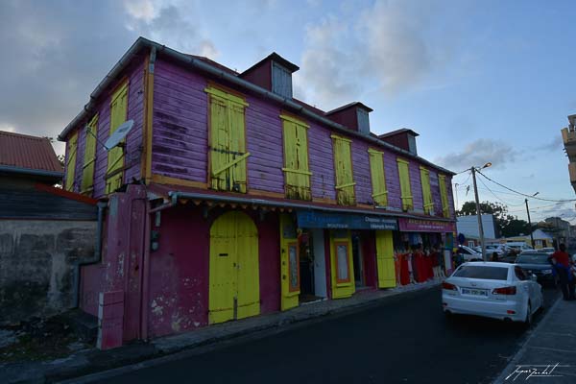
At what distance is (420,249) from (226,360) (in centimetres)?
1338

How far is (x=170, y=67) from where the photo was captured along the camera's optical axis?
7.98 metres

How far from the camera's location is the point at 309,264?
41.6 ft

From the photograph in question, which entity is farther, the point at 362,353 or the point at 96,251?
the point at 96,251

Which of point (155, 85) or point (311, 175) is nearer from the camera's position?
point (155, 85)

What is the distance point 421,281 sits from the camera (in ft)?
51.6

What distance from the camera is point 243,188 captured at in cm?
882

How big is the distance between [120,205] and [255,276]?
13.3 feet

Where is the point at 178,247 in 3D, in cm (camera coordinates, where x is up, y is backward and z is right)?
(-131, -742, -260)

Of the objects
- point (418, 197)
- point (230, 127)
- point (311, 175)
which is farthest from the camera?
point (418, 197)

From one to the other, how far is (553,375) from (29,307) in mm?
9858

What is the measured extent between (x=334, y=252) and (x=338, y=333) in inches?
193

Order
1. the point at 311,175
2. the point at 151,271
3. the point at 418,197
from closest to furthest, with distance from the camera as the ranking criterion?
the point at 151,271 < the point at 311,175 < the point at 418,197

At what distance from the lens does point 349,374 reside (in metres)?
4.57

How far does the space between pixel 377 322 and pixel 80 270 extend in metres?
7.56

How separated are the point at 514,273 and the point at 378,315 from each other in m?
3.49

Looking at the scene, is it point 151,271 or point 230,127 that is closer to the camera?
point 151,271

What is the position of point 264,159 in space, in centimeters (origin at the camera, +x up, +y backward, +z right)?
(99, -967, -73)

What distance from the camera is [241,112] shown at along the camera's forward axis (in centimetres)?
932

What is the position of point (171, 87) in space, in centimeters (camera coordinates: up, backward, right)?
(262, -790, -294)

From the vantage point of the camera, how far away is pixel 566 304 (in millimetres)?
9414

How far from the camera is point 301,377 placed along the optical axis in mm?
4520

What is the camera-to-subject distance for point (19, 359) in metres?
5.42
